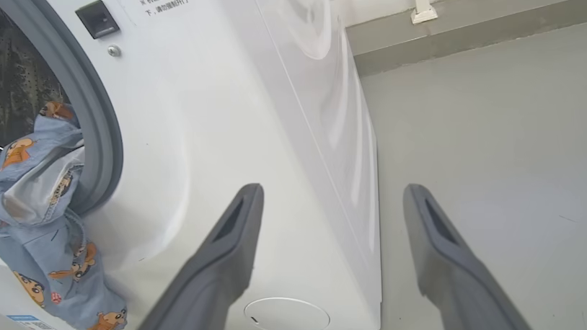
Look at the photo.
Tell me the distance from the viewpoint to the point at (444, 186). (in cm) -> I'd estimate 61.6 centimeters.
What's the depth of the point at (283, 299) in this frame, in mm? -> About 431 millimeters.
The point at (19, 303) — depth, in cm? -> Its depth is about 56.0 centimeters.
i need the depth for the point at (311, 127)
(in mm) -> That's 328 millimeters.
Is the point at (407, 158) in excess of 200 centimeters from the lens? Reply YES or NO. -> NO.
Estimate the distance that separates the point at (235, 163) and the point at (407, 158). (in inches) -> It comes to 19.5 inches.
